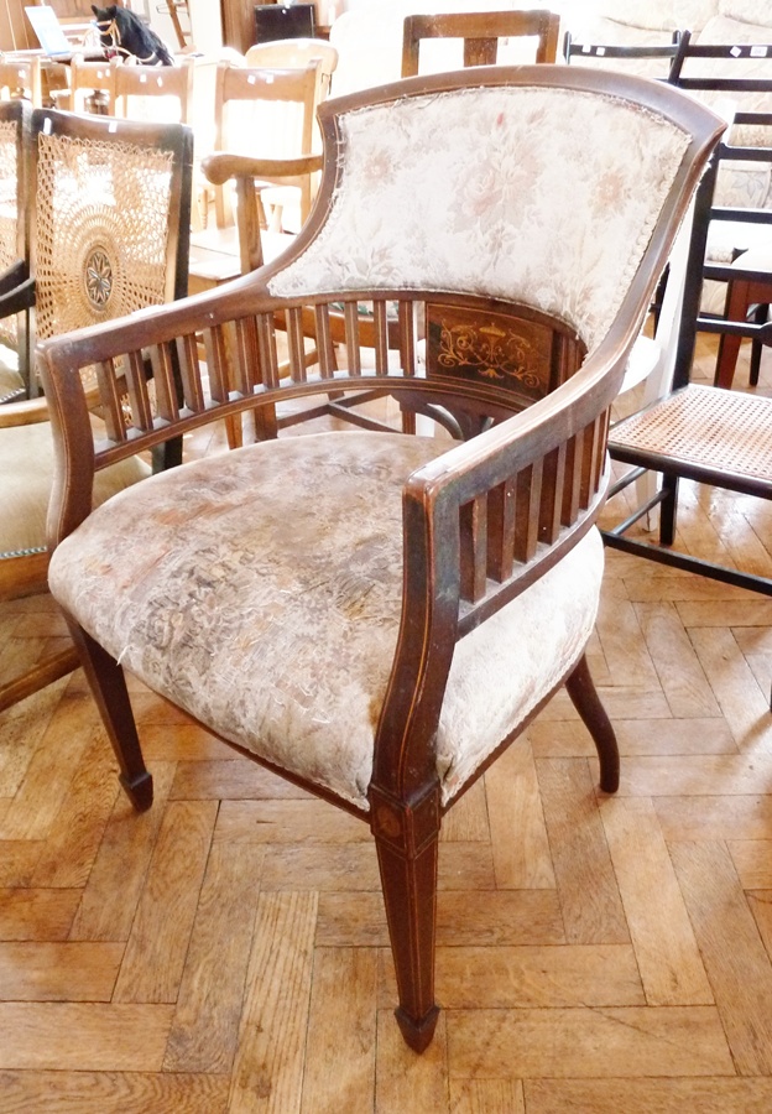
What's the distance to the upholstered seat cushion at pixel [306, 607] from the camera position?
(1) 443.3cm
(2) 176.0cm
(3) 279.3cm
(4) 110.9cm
4
